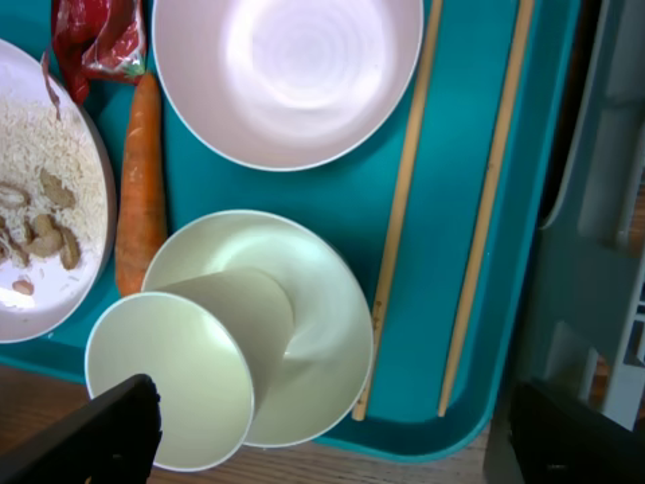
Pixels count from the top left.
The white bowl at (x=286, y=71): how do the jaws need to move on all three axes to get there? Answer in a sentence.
The fingertips will meet the white bowl at (x=286, y=71) after a gripper-frame move of 2.6 centimetres to the left, 5.7 centimetres up and 17.3 centimetres forward.
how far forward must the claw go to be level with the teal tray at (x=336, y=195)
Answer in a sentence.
Along the gripper's pointing direction, the teal tray at (x=336, y=195) lies ahead of the fingertips by 15.3 centimetres.
